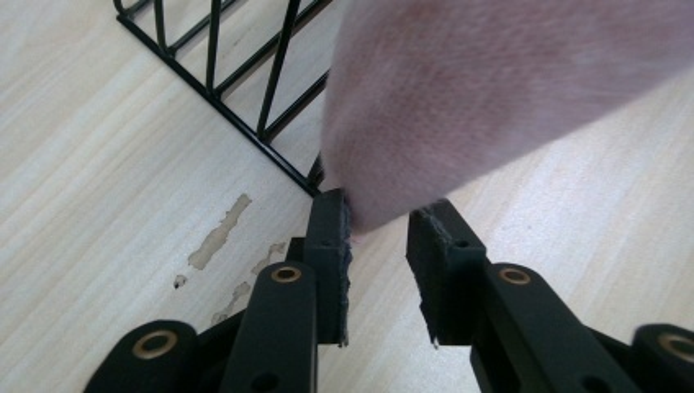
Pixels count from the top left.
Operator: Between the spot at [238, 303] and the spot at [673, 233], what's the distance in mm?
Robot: 211 millimetres
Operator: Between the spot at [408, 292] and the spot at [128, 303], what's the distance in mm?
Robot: 123 millimetres
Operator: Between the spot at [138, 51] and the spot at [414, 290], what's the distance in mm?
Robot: 180 millimetres
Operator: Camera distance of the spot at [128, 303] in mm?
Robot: 154 millimetres
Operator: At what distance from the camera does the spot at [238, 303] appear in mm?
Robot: 156 millimetres
